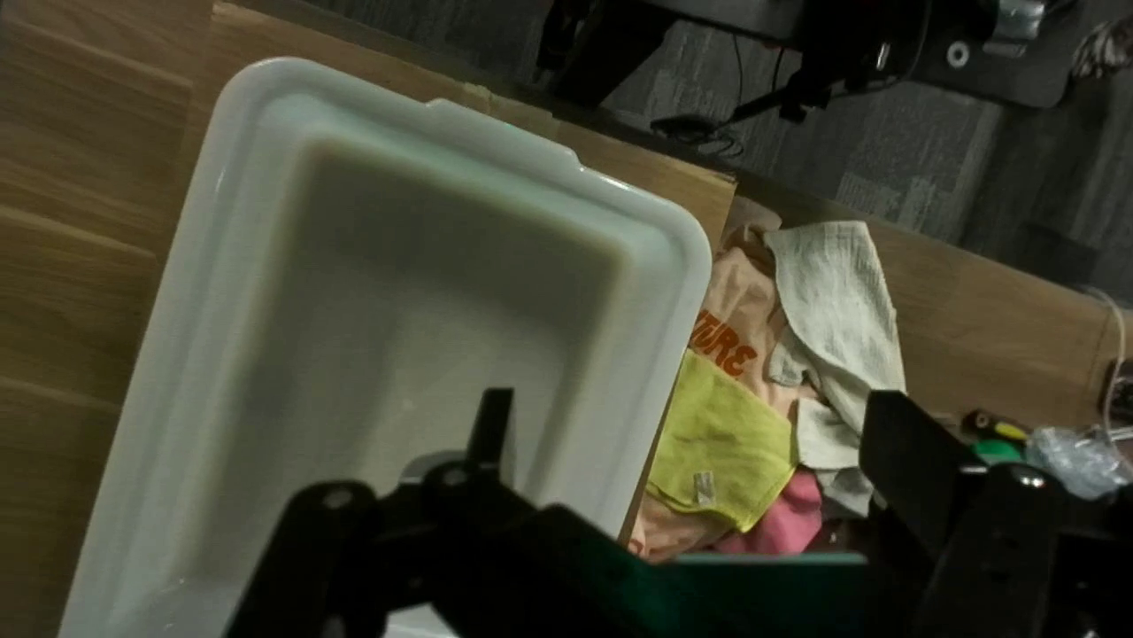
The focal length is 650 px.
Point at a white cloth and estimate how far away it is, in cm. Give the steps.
Position in the image: (839, 348)
Opposite edges: (816, 224), (856, 512)
Span in pixels = √((856 − 816)² + (512 − 224)²) = 291 px
Real span ≈ 35.6 cm
Depth = focal length × real span ÷ span in pixels = 650 × 35.6 ÷ 291 = 79.5 cm
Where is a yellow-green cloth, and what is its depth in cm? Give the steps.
Position in the image: (726, 444)
Opposite edges: (707, 510), (746, 389)
Span in pixels = √((746 − 707)² + (510 − 389)²) = 127 px
Real span ≈ 14.4 cm
Depth = focal length × real span ÷ span in pixels = 650 × 14.4 ÷ 127 = 73.7 cm
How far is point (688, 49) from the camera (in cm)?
150.0
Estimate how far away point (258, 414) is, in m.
0.404
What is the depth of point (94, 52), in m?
0.612
